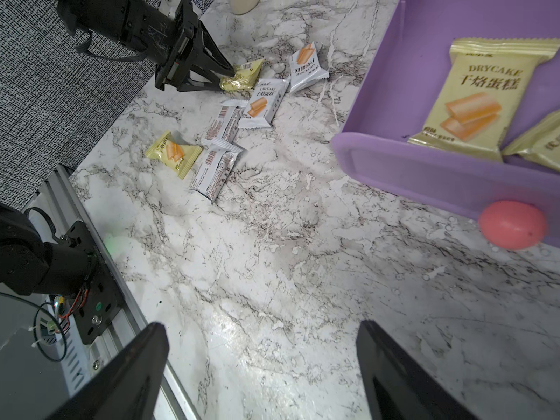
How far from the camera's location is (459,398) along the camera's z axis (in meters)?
0.19

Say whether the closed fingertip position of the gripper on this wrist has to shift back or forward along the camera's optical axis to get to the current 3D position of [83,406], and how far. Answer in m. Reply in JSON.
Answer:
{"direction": "back", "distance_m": 0.039}

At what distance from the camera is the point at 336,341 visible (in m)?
0.22

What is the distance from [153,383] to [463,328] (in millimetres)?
225

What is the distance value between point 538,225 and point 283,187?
217 millimetres

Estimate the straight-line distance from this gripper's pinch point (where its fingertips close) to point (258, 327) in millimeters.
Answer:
164

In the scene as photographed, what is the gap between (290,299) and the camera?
247 mm

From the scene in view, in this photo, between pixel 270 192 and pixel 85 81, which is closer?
pixel 270 192

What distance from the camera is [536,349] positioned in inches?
7.32

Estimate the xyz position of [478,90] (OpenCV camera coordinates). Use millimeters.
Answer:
(132, -75, 167)

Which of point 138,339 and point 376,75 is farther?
point 376,75

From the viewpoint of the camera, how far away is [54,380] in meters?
0.29

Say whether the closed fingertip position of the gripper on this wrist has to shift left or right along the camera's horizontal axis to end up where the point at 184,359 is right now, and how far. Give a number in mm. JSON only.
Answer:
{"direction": "left", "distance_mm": 99}

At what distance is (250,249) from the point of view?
0.924 ft

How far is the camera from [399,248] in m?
0.24

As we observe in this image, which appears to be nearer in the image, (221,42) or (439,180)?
(439,180)

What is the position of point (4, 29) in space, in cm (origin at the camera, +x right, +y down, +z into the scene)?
(-47.9, -29.2, 35.9)

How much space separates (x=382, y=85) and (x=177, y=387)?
1.088ft

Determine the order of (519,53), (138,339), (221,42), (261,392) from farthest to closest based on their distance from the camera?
(221,42), (261,392), (519,53), (138,339)

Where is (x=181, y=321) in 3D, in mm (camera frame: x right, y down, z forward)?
(-118, 123, 273)

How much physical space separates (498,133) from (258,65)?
1.106ft

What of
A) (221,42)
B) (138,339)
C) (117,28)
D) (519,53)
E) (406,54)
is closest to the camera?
(138,339)

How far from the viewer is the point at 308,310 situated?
9.38 inches

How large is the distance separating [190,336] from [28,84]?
55.2 cm

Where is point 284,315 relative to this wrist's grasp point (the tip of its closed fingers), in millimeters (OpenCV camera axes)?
(11, 51, 147)

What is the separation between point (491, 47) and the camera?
0.17 meters

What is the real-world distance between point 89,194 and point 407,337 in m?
0.54
